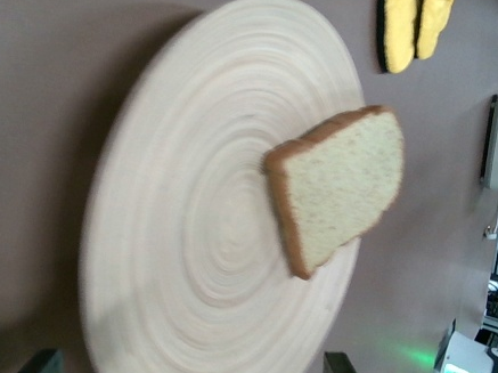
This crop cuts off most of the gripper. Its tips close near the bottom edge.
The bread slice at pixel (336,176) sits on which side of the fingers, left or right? The answer is right.
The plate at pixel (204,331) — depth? Estimated at 11.9 in.
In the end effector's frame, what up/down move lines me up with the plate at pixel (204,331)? The gripper's vertical error to the plate at pixel (204,331), expressed in its own frame, is 1.7 in down.
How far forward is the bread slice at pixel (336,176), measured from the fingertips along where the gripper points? Around 7.9 in forward.
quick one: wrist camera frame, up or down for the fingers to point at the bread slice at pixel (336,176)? Go up to aim at the bread slice at pixel (336,176).
